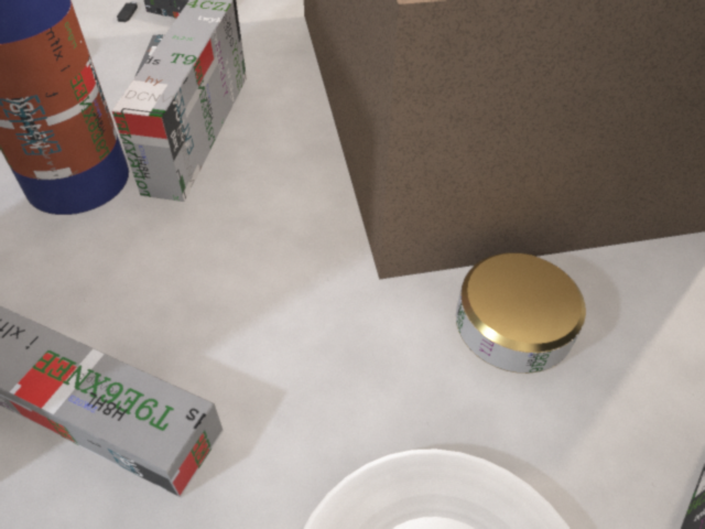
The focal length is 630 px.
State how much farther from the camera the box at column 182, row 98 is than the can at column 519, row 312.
7.7 centimetres.
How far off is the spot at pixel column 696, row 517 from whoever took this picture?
34.5 centimetres.
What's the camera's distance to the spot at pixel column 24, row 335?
39.9 centimetres.
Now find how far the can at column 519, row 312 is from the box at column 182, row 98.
30.6 centimetres.
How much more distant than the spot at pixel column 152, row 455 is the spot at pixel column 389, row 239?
9.8 centimetres.
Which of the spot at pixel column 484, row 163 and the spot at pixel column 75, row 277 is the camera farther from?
The spot at pixel column 75, row 277.
